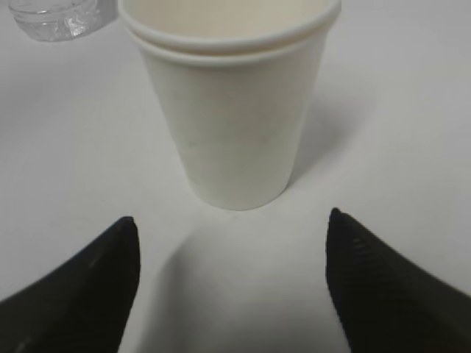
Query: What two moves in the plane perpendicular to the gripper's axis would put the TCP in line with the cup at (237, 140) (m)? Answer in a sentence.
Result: To center the cup at (237, 140) on the tool axis, the gripper moves 0.002m to the right and 0.028m up.
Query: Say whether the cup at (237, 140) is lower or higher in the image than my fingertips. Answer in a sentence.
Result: The cup at (237, 140) is higher in the image.
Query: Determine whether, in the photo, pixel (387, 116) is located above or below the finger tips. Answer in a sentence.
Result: In the photo, pixel (387, 116) is above the finger tips.
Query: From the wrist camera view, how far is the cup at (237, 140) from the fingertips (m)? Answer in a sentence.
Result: Measured at the fingertips, my distance to the cup at (237, 140) is 0.034m.
